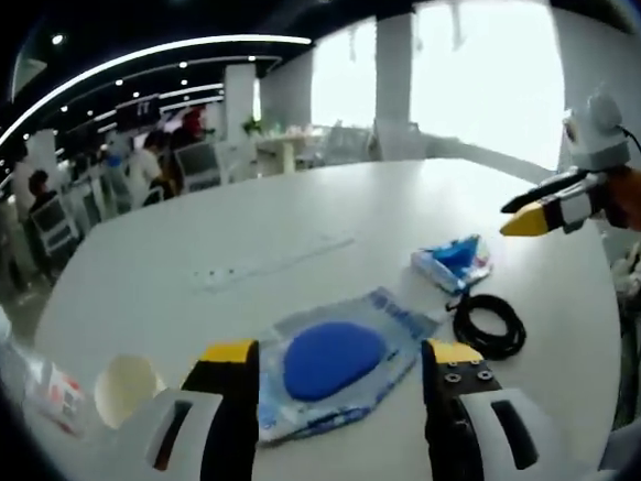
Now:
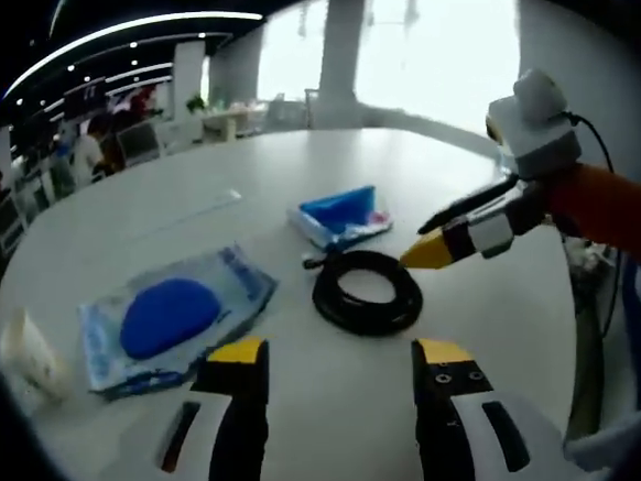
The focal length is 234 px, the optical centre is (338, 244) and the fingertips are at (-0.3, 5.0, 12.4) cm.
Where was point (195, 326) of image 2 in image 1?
[368, 364]
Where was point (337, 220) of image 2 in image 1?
[456, 266]
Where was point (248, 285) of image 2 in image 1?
[410, 327]
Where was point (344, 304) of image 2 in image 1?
[478, 339]
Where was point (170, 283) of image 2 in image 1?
[326, 326]
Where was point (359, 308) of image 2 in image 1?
[486, 341]
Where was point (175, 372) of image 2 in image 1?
[357, 409]
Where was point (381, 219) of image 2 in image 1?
[482, 263]
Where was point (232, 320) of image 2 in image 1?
[405, 357]
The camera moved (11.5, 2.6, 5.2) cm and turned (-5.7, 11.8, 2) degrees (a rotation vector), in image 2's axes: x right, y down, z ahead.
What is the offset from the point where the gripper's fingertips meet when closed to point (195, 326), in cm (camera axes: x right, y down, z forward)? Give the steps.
In image 1: (368, 364)
Lens distortion: too large to triangulate
Depth by eye ≈ 16.7 cm
Right of the camera ≈ -12.5 cm
Down from the camera ≈ 7.2 cm
Offset = (right, down, depth) - fingertips = (-12.5, 7.2, 16.7) - (-0.3, 5.0, 12.4) = (-12.2, 2.2, 4.3) cm
Between the fingers? no
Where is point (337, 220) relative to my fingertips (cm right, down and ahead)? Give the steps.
In image 1: (456, 266)
Lens distortion: too large to triangulate
Depth by eye ≈ 32.0 cm
Right of the camera = (x - centre x) * depth / focal length = (337 - 338) * 32.0 / 234 = -0.1 cm
Down from the camera = (y - centre y) * depth / focal length = (220 - 244) * 32.0 / 234 = -3.3 cm
Offset = (right, down, depth) - fingertips = (-0.1, -3.3, 32.0) - (-0.3, 5.0, 12.4) = (0.2, -8.3, 19.6) cm
Between the fingers? no
